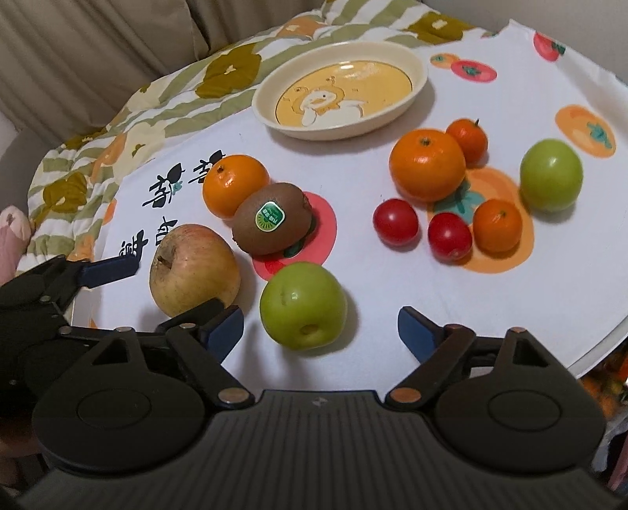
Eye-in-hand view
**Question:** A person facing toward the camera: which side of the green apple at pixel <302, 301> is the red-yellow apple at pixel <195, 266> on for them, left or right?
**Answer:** Right.

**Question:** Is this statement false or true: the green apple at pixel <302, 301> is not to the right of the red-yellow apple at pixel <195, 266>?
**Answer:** False.

